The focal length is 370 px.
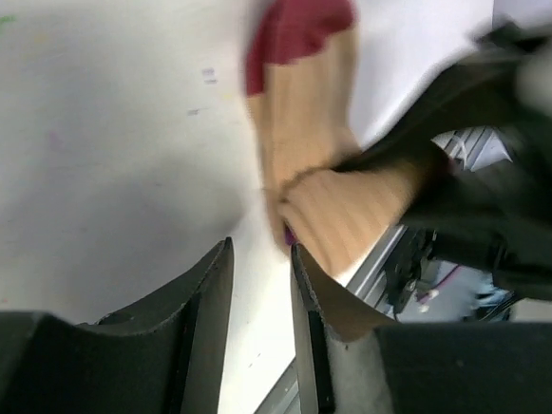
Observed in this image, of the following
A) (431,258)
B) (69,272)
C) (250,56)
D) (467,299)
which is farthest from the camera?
(467,299)

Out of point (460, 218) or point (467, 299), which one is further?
point (467, 299)

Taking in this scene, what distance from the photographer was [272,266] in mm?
203

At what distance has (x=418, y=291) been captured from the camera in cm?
41.1

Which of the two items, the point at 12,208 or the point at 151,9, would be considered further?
the point at 151,9

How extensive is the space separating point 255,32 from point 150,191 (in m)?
0.083

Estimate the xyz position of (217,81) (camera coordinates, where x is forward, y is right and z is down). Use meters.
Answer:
(0.151, -0.024, -0.051)

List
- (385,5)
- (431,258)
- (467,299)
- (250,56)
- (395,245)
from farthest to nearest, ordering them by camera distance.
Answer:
(467,299) > (431,258) > (395,245) > (385,5) > (250,56)

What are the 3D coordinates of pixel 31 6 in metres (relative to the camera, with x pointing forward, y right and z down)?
(0.098, -0.065, -0.054)

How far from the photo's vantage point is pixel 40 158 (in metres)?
0.107

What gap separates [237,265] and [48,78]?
11.0 centimetres

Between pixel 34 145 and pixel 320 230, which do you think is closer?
pixel 34 145

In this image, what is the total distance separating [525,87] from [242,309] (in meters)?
0.150

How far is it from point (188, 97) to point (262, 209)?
2.69 inches

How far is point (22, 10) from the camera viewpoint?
0.318ft

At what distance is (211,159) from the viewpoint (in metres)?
0.156

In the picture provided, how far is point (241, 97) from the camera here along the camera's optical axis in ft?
0.533

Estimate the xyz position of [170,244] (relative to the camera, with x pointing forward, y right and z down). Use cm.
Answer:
(14.8, -4.2, 1.5)

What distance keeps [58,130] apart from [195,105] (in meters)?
0.051

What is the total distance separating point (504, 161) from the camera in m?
0.175

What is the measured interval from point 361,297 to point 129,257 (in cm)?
21.6

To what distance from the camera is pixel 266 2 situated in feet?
0.537

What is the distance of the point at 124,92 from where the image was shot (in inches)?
4.81
